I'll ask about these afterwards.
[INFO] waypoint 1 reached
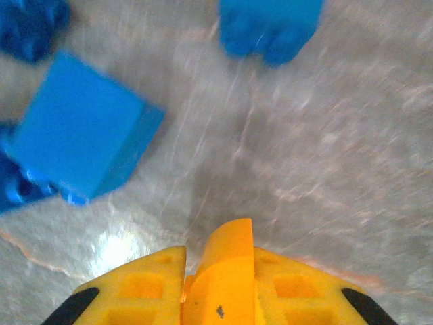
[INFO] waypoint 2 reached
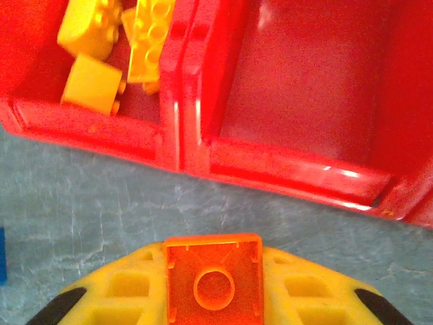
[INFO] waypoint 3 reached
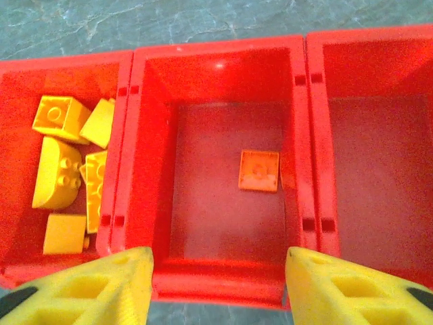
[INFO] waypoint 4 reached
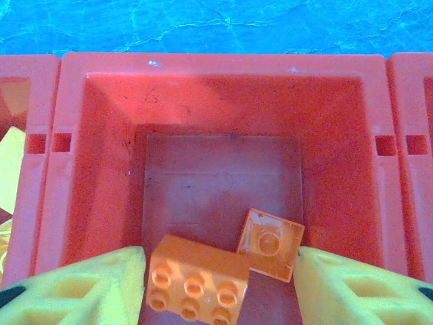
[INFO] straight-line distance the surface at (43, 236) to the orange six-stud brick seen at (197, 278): 6.2 cm
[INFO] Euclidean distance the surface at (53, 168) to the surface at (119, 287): 4.7 cm
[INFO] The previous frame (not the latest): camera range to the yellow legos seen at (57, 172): 23.0 cm
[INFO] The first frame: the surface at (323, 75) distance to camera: 11.2 cm
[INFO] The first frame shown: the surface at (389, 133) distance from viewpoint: 11.3 cm
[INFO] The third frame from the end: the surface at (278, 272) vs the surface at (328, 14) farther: The surface at (328, 14)
